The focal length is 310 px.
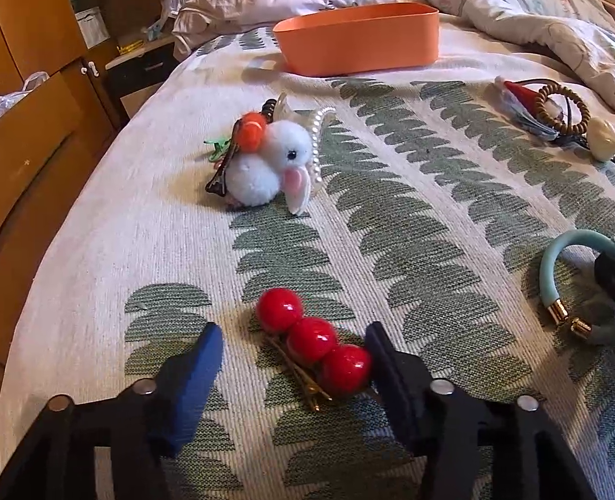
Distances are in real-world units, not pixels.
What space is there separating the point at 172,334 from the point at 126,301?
37 mm

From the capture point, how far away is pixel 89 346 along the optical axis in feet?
0.404

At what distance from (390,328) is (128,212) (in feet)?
0.602

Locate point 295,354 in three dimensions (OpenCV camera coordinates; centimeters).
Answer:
(-0.4, 3.9, 10.9)

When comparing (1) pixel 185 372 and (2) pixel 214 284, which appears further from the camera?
(2) pixel 214 284

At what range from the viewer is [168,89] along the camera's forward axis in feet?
1.347

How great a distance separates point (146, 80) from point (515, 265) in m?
1.518

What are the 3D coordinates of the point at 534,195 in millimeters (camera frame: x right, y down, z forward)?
(141, -33, 151)

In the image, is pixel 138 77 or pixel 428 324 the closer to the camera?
pixel 428 324

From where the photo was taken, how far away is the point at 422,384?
7.8 centimetres

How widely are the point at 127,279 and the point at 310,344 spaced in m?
0.111

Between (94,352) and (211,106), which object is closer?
(94,352)

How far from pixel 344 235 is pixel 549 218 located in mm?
125

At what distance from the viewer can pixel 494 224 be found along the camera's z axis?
0.476 feet

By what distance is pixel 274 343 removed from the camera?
0.121 metres

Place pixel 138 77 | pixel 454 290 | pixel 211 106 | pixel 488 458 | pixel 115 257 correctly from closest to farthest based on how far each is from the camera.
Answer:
pixel 488 458
pixel 454 290
pixel 115 257
pixel 211 106
pixel 138 77

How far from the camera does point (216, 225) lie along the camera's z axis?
17.3 cm

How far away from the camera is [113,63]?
1027 mm

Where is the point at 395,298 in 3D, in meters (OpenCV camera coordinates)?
(0.039, 0.021, 0.132)

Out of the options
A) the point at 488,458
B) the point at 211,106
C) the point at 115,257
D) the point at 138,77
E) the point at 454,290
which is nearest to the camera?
the point at 488,458

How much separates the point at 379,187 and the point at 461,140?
0.093 m

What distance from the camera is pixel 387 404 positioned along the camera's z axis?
84mm

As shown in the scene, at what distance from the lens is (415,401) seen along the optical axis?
7.2 centimetres
